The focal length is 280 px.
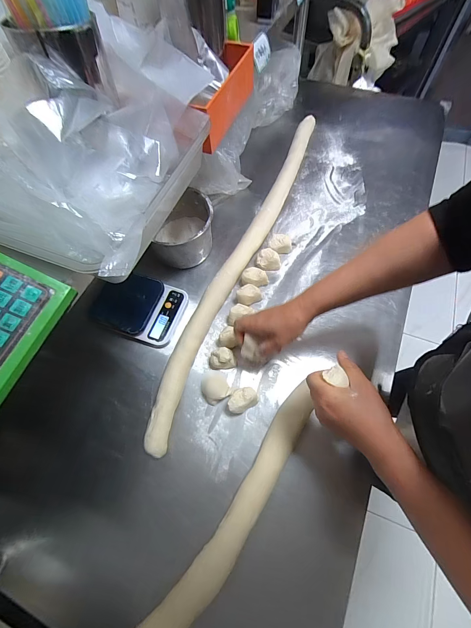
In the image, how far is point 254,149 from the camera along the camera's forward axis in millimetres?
892

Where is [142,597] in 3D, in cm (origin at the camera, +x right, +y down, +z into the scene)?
(-18.5, 56.6, 56.5)

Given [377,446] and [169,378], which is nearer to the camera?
[377,446]

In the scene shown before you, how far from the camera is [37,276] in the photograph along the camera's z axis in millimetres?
311

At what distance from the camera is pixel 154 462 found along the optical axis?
1.621ft

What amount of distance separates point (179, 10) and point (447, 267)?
1.630 ft

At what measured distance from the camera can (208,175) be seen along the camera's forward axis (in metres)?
0.698

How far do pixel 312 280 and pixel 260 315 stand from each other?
232 millimetres

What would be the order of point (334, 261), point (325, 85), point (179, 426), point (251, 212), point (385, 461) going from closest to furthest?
point (385, 461), point (179, 426), point (334, 261), point (251, 212), point (325, 85)

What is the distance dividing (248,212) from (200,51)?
0.357 m

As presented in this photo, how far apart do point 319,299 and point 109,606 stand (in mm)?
699

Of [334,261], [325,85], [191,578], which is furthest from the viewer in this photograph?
[325,85]

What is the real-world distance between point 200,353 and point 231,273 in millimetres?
189

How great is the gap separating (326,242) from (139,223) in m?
0.490

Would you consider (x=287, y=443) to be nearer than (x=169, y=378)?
Yes

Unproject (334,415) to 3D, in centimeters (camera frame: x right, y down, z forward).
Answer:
(12.0, 12.3, 34.2)

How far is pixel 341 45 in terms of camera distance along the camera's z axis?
39.77 inches

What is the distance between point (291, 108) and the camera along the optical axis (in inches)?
34.65

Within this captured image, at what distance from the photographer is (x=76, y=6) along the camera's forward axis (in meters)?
0.294

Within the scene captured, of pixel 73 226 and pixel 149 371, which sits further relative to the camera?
pixel 149 371

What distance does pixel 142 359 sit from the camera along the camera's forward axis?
1.867 feet

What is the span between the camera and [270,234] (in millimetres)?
702

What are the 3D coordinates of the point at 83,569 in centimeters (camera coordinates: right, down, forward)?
(-31.3, 52.6, 58.1)
